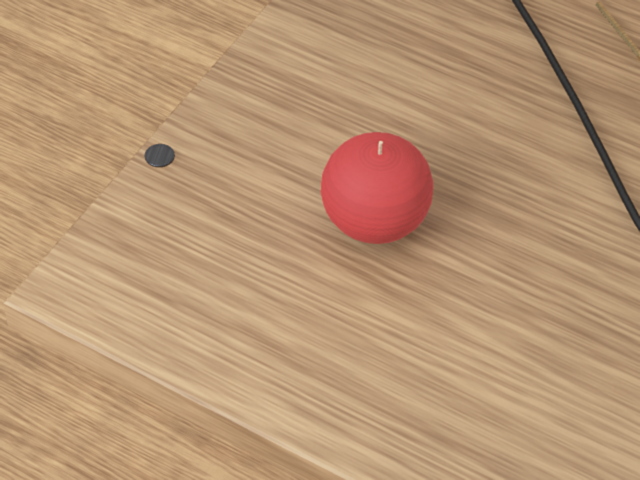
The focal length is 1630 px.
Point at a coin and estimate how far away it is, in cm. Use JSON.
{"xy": [159, 155], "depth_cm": 113.4}
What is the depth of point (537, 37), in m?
1.214
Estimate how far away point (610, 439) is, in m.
1.002
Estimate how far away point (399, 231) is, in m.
1.060
